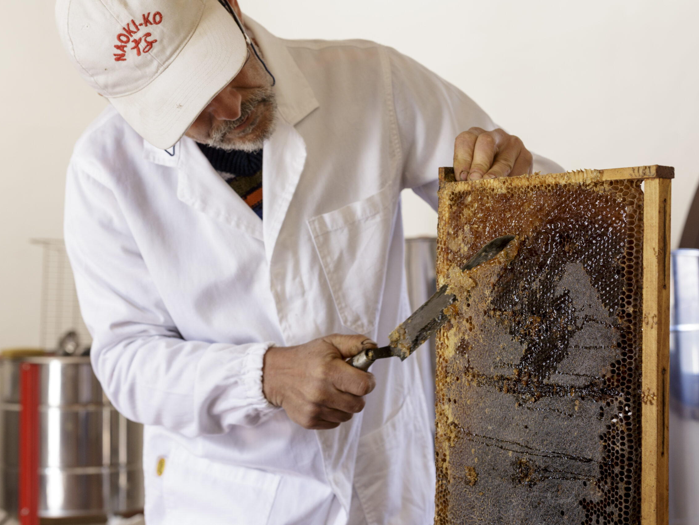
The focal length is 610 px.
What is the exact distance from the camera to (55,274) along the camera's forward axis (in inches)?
157

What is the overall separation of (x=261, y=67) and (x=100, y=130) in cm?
35

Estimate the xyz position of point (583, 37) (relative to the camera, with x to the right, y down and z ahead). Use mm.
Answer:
(982, -944, 2590)

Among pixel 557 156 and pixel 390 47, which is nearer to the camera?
pixel 390 47

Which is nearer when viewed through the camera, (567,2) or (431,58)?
(567,2)

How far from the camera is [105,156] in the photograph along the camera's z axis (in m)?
1.20

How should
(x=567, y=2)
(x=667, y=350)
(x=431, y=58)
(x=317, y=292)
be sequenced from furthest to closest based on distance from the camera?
(x=431, y=58) → (x=567, y=2) → (x=317, y=292) → (x=667, y=350)

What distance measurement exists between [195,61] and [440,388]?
0.66 meters

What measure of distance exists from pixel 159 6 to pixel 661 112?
2.13 metres

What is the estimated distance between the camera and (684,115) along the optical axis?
94.6 inches

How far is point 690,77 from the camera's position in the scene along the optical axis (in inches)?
93.9

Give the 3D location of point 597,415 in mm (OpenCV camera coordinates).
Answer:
(312, 192, 777)

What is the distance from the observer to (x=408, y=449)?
131 centimetres

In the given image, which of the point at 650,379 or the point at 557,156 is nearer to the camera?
the point at 650,379

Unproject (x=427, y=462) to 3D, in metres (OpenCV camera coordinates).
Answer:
(0.17, 0.43, 1.31)

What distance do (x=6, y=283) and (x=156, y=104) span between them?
3.40 meters

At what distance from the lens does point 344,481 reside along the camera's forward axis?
117 centimetres

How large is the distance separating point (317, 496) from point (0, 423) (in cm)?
245

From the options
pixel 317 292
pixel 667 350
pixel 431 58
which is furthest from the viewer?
pixel 431 58

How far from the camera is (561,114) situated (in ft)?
8.79

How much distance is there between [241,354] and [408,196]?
7.89 feet

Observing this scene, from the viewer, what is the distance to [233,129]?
45.2 inches

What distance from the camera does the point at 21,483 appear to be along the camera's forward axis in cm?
282
